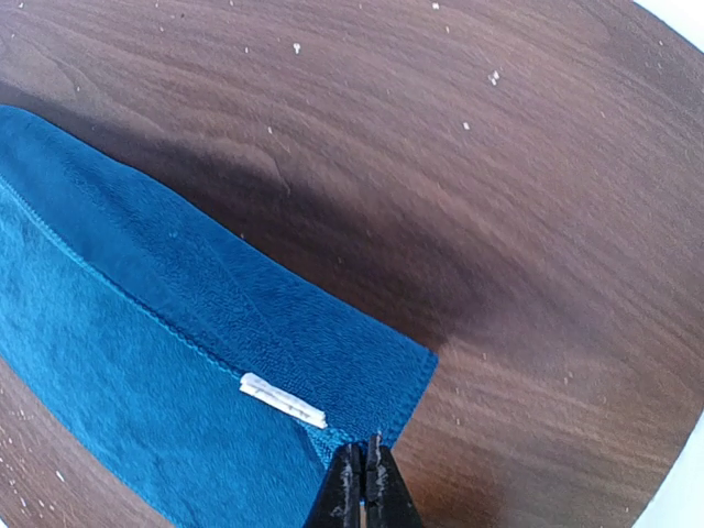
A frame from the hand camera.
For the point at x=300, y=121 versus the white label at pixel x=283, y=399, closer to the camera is the white label at pixel x=283, y=399.
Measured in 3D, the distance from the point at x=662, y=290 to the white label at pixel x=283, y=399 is 7.9 inches.
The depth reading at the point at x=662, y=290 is 6.2 inches.
